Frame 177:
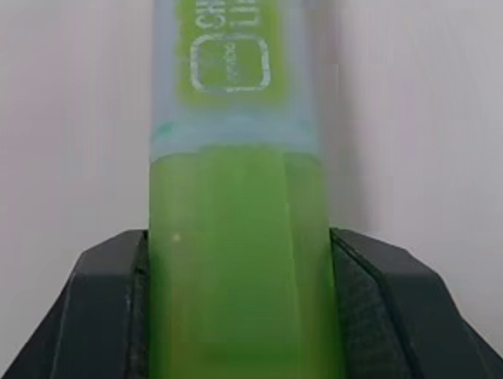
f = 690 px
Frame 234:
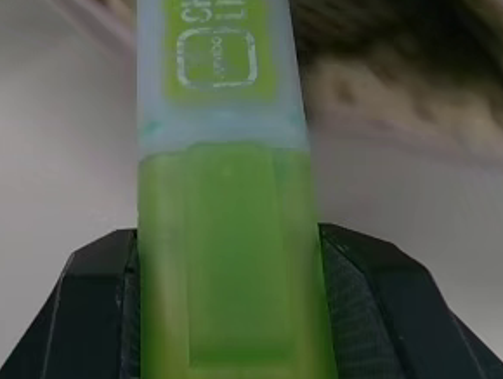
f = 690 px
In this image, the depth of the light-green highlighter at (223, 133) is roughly 9.2 centimetres.
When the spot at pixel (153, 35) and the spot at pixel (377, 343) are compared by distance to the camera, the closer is the spot at pixel (377, 343).
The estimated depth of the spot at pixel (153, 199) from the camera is 8.9 centimetres.
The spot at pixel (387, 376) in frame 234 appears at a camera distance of 6.8 centimetres.
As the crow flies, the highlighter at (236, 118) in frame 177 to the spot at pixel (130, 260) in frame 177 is 2.8 centimetres.
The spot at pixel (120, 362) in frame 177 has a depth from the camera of 6.4 centimetres.
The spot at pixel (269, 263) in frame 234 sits 8.5 centimetres from the camera.
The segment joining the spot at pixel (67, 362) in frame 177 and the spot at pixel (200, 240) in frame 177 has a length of 2.7 centimetres.
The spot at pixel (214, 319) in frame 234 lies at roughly 8.2 centimetres from the camera.
